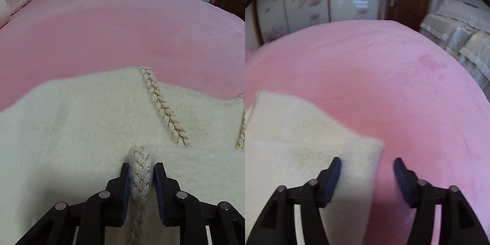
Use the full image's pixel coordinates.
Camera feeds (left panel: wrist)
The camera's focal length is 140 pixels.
is the sweater located at x=75, y=137 behind the pink bed located at x=116, y=31 depth-wise
No
is point x=135, y=27 behind point x=84, y=66 depth-wise
Yes
is point x=76, y=186 behind point x=43, y=76 depth-wise
No
is point x=177, y=189 behind point x=226, y=113 depth-wise
No
For this image, determine the depth of point x=198, y=150.
12.0 centimetres
How distant is the pink bed located at x=116, y=31 from the sweater located at x=75, y=137?
21.6 centimetres
